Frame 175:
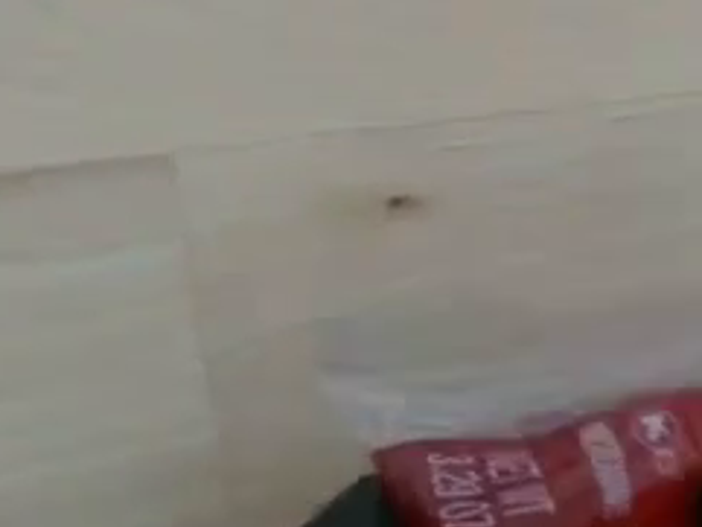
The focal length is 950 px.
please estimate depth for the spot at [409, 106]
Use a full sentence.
The spot at [409, 106] appears at a camera distance of 5.0 inches.

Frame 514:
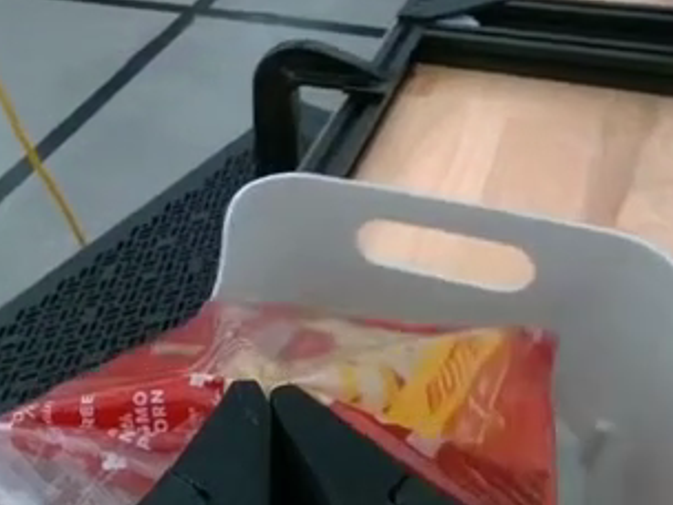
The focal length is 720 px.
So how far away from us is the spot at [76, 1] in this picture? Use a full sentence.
The spot at [76, 1] sits 101.0 inches from the camera.

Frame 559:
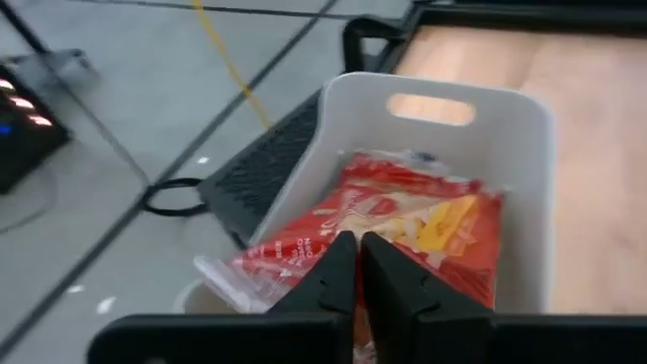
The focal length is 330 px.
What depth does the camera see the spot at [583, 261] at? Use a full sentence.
The z-distance from the camera to the spot at [583, 261] is 8.0 inches.

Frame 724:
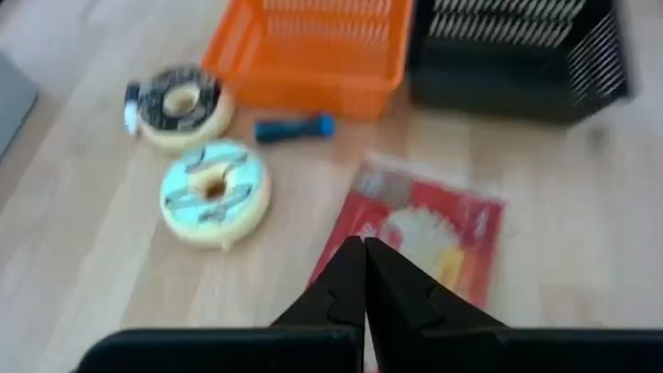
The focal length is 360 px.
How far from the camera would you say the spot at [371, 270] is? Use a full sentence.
From the lens, the spot at [371, 270] is about 3.4 inches away.

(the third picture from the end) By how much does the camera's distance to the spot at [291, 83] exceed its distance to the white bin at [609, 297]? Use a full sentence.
Measured from the camera, the spot at [291, 83] sits behind the white bin at [609, 297] by 7.6 inches.

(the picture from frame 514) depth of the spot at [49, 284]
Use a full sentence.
The spot at [49, 284] lies at roughly 25.9 inches from the camera.

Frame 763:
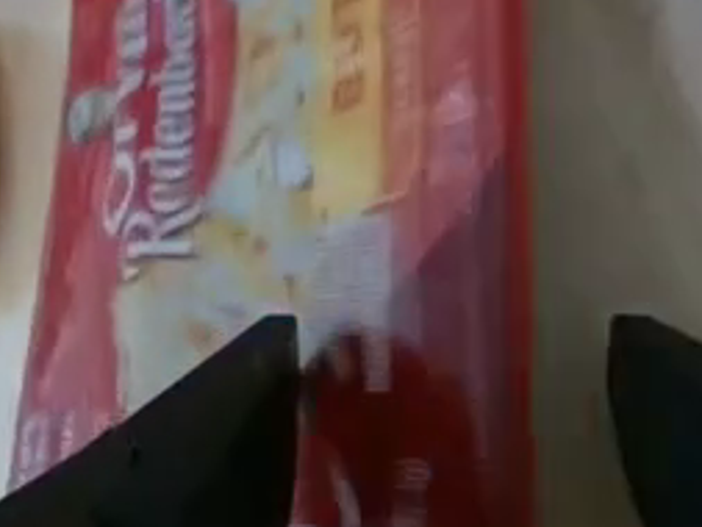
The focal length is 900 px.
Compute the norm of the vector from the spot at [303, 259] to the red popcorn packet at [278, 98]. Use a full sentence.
The spot at [303, 259] and the red popcorn packet at [278, 98] are 0.9 inches apart.

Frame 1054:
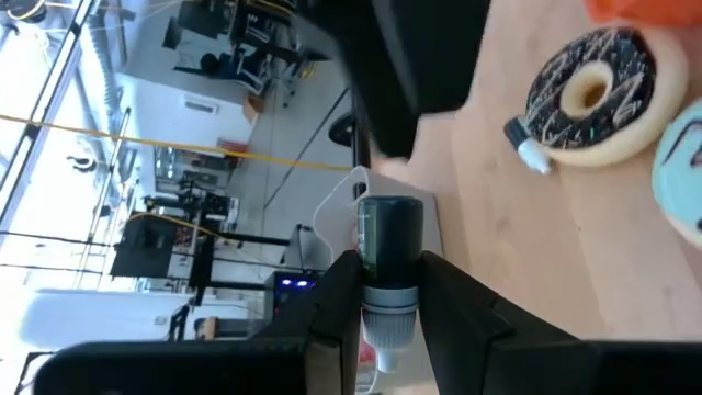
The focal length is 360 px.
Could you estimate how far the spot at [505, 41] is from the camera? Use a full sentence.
The distance from the camera to the spot at [505, 41] is 12.0 inches.

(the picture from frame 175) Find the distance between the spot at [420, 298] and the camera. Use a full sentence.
The spot at [420, 298] is at a depth of 4.7 inches.

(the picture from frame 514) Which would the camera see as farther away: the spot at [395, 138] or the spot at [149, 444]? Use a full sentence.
Of the two, the spot at [395, 138] and the spot at [149, 444], the farther is the spot at [395, 138].

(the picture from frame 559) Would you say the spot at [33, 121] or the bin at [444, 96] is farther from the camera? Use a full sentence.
In terms of distance to the camera, between the spot at [33, 121] and the bin at [444, 96] the larger belongs to the spot at [33, 121].

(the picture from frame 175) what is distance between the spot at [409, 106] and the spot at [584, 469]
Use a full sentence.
Measured point to point, the spot at [409, 106] and the spot at [584, 469] are 2.1 inches apart.

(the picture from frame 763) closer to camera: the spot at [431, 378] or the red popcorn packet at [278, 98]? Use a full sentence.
The spot at [431, 378] and the red popcorn packet at [278, 98] differ in depth, and the closer of them is the spot at [431, 378].

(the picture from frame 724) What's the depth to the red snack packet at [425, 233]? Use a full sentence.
The red snack packet at [425, 233] has a depth from the camera of 10.2 inches.

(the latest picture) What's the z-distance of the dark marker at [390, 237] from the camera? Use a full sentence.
The picture puts the dark marker at [390, 237] at a depth of 3.7 inches.

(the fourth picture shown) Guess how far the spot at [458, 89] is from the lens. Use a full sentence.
The spot at [458, 89] appears at a camera distance of 10.4 inches.

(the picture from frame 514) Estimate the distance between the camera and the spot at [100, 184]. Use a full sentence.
Along the camera's viewing axis, the spot at [100, 184] is 68.3 inches out.

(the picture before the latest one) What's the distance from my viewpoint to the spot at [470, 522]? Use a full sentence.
From where the picture was taken, the spot at [470, 522] is about 3.7 inches away.

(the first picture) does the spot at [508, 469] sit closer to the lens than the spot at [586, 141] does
Yes

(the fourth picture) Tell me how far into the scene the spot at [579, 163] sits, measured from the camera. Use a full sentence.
The camera is separated from the spot at [579, 163] by 10.9 inches.

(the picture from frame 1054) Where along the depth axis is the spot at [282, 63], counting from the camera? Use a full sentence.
The spot at [282, 63] appears at a camera distance of 191.0 inches.

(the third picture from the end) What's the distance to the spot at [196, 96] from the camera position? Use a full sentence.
Measured from the camera, the spot at [196, 96] is 11.8 inches away.

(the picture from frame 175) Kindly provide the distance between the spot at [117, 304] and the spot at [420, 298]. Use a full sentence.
The real-world distance between the spot at [117, 304] and the spot at [420, 298] is approximately 1.4 inches.

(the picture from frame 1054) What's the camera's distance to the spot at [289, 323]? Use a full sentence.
Seen from the camera, the spot at [289, 323] lies at a depth of 2.5 inches.

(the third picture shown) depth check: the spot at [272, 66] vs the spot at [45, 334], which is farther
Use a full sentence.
Of the spot at [272, 66] and the spot at [45, 334], the camera is farther from the spot at [272, 66].

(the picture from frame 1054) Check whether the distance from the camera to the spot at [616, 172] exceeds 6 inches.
Yes

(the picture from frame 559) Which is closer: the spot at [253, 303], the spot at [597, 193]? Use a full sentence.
Of the spot at [597, 193] and the spot at [253, 303], the one nearer the lens is the spot at [253, 303].

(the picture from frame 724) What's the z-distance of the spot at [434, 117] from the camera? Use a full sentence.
The distance from the camera to the spot at [434, 117] is 12.0 inches.

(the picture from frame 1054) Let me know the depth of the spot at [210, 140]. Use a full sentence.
The spot at [210, 140] has a depth from the camera of 229.9 inches.

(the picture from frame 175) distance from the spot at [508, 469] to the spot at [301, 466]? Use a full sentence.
The Euclidean distance from the spot at [508, 469] to the spot at [301, 466] measures 1.0 inches.

